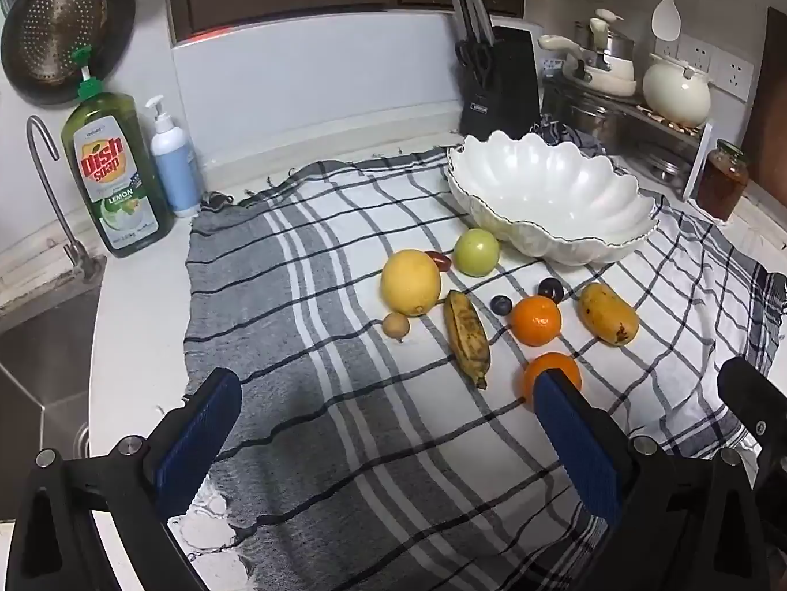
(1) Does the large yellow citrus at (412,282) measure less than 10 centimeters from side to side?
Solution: Yes.
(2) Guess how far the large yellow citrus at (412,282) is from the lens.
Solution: 29.9 centimeters.
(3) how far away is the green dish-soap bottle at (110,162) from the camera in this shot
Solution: 33.0 centimeters.
